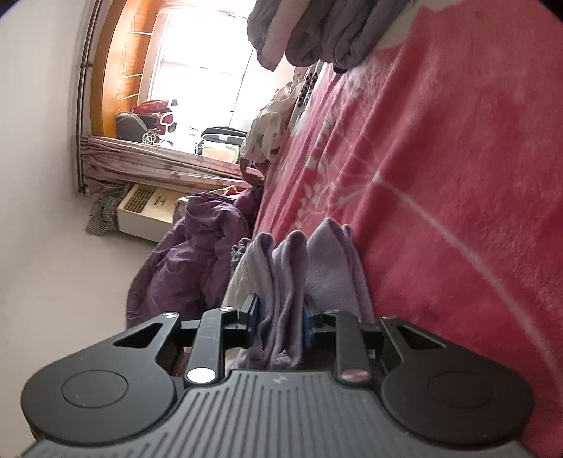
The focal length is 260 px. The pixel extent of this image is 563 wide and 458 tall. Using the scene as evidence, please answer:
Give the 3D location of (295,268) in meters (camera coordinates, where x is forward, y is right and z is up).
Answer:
(0.132, 0.009, -0.016)

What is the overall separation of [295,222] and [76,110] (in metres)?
2.704

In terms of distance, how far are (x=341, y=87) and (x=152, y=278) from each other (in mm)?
1041

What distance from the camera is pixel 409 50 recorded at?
12.6 centimetres

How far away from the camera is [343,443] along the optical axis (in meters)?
0.036

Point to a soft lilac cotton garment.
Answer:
[282, 282]

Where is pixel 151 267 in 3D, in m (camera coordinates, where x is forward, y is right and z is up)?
(1.041, -0.553, -0.129)

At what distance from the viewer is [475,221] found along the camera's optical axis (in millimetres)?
76

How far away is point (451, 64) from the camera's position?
0.291ft

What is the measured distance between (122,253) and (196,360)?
8.037 feet

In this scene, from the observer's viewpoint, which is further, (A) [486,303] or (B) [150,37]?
(B) [150,37]

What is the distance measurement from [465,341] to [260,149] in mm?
735

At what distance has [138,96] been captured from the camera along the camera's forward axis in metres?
2.830

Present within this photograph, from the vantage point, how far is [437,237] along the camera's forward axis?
0.313 ft

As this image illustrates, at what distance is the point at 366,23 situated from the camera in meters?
0.171

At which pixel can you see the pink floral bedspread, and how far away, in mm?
(439,176), 99 mm

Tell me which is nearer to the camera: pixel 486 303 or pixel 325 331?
pixel 486 303

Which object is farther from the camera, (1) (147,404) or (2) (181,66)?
(2) (181,66)

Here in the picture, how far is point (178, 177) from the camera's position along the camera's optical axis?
2.194m
